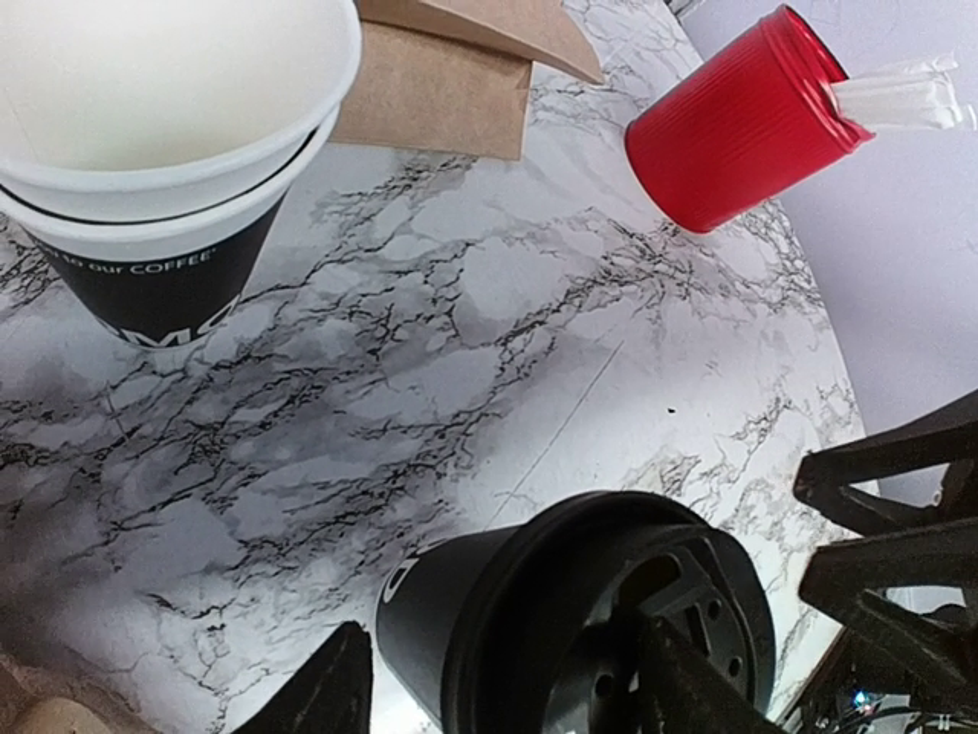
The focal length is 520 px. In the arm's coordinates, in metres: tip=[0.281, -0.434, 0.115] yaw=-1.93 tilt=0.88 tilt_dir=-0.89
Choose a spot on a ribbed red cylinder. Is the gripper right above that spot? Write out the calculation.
Ribbed red cylinder: pixel (744, 129)
Going straight down, the gripper lands at: (503, 645)
Gap right in the image: about 0.190 m
Gap up in the image: about 0.246 m
Image right, in the arm's axes = (cos(yaw), sin(yaw)) = (cos(-1.93), sin(-1.93)) = (-0.352, -0.936)
Image up, in the arm's axes = (-sin(yaw), cos(yaw)) = (0.936, -0.352)
Move = gap right * image right + gap up * image up = 0.190 * (-0.352, -0.936) + 0.246 * (0.936, -0.352) = (0.163, -0.264) m
New position = tip + move = (0.281, -0.434) + (0.163, -0.264) = (0.444, -0.698) m
Length of the move = sqrt(0.163^2 + (-0.264)^2) = 0.310 m
Lined up (within 0.02 m)? 0.310 >= 0.02, so no
